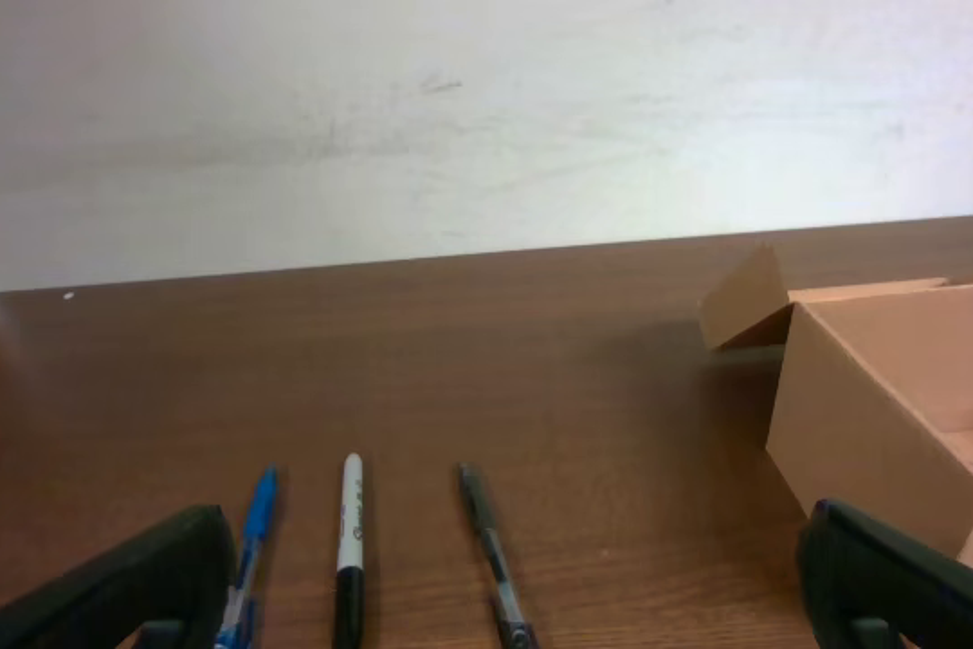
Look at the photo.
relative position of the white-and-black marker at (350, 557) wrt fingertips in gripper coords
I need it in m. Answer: left 0.09 metres, down 0.16 metres and forward 0.14 metres
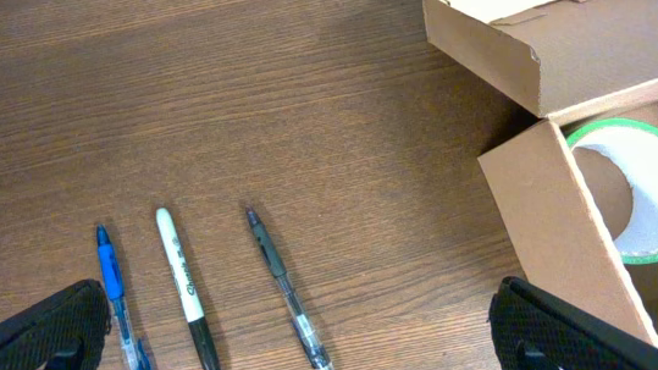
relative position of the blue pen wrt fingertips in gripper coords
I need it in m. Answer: left 0.12 metres, down 0.18 metres and forward 0.12 metres
